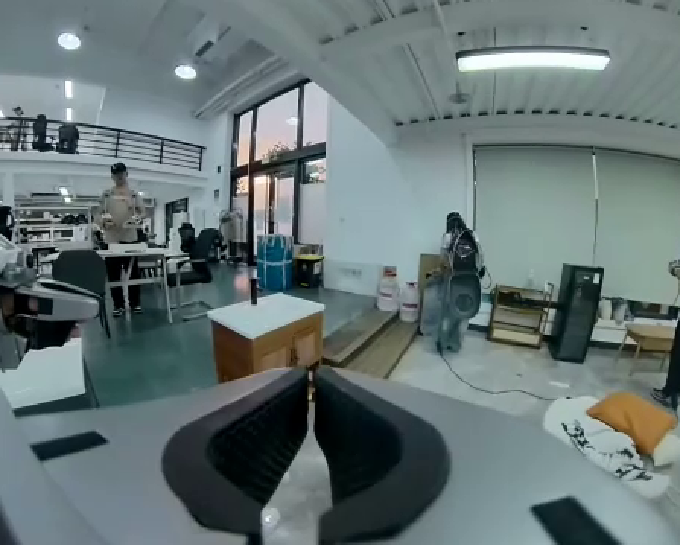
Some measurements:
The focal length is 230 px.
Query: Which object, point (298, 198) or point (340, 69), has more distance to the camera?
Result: point (298, 198)
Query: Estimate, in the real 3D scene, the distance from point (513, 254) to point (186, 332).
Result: 3.93 m
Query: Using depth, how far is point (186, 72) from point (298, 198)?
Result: 4.34 m
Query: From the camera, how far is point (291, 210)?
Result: 4.88 m
